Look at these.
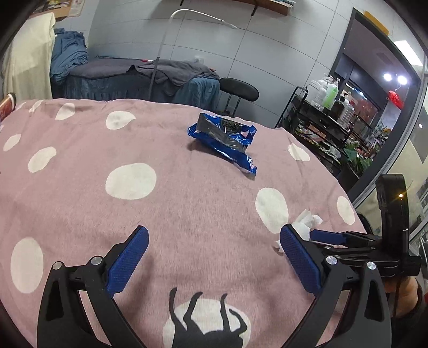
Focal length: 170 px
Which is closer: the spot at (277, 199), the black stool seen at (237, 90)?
the spot at (277, 199)
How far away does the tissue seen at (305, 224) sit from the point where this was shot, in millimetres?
around 203 mm
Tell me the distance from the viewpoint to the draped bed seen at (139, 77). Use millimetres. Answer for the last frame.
around 656 mm
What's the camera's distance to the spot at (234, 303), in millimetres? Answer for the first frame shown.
around 111 mm
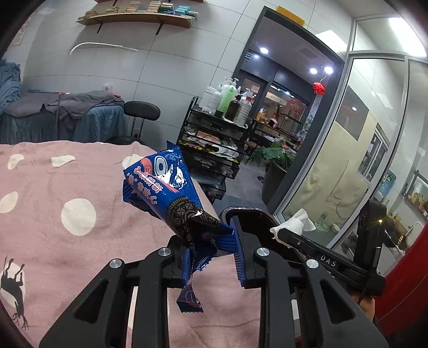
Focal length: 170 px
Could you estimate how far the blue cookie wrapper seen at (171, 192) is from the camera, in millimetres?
around 92 mm
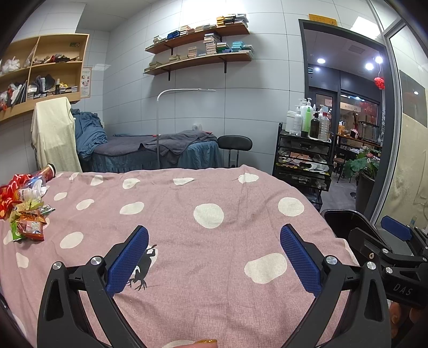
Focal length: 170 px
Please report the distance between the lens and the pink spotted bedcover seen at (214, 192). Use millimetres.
around 428 mm
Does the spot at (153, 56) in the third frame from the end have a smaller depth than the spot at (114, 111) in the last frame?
yes
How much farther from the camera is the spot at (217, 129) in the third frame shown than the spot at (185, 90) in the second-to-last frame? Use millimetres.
391 mm
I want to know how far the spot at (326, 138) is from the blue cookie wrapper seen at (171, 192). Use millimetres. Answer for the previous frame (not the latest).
around 1761 mm
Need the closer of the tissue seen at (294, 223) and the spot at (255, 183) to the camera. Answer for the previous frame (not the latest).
the tissue seen at (294, 223)
